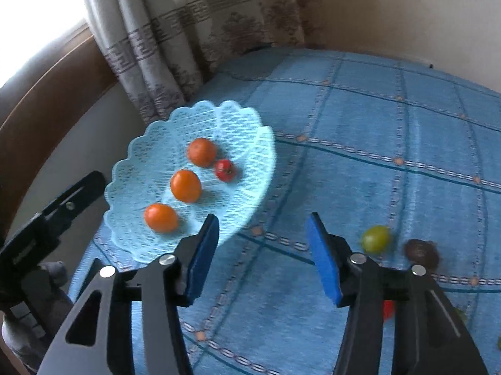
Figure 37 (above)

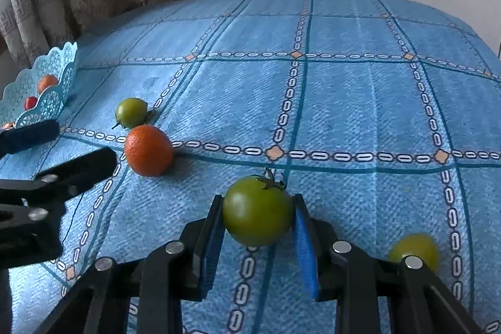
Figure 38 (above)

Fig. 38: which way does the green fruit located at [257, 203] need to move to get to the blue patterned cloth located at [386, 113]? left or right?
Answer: right
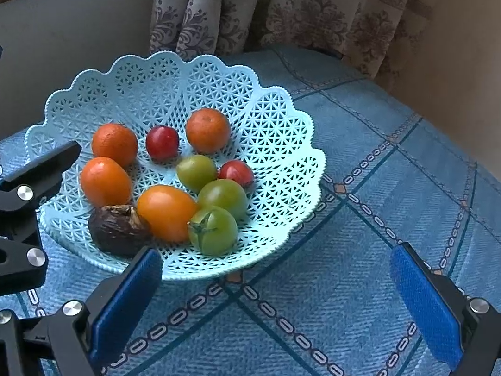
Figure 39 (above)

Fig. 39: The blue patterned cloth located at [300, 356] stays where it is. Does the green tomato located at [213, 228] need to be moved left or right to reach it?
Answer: right
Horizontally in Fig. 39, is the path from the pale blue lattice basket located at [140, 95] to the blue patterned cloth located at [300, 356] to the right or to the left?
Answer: right
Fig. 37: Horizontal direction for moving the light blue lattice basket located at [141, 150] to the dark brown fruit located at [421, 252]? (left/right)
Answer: right
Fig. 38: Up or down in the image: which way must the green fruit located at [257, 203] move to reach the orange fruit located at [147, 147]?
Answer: up
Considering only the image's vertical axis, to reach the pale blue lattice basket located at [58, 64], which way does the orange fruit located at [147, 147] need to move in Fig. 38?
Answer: up
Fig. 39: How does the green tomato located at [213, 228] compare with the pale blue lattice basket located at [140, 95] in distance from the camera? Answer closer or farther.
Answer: closer
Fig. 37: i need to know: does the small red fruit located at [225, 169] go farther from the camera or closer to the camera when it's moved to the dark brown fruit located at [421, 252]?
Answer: closer
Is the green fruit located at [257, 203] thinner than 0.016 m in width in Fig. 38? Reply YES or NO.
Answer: NO
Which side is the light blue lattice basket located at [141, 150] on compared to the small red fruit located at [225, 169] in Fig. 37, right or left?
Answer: left
